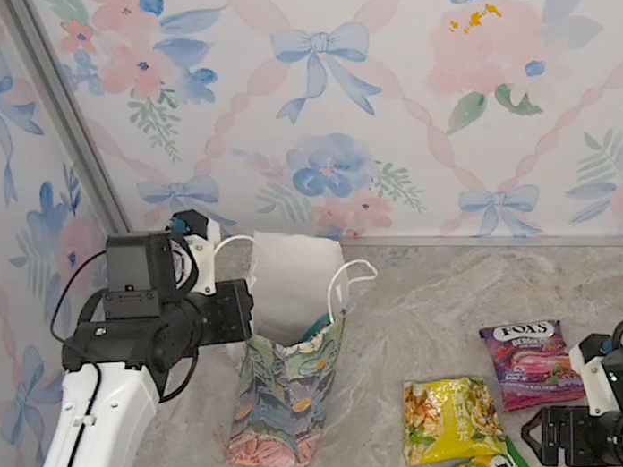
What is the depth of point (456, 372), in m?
1.05
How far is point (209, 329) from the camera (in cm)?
70.1
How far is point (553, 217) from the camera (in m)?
1.24
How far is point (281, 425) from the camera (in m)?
0.90
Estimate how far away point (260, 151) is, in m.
1.13
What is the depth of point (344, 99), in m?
1.05
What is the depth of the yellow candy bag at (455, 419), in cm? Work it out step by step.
True size ~ 12.6 cm
Opposite edges: (455, 375), (455, 463)
Size in the image = 463 - 375 = 88 px
Focal length ~ 670 px
Depth = focal length * true size / size in the image = 670 * 12.6 / 88 = 95.9 cm
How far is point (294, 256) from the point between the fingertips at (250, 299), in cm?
10.2
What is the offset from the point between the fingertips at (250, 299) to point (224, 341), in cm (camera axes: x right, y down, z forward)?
-0.5, 4.7, -9.7
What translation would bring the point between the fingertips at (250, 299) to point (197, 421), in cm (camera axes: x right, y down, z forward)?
-12.0, 18.0, 17.5
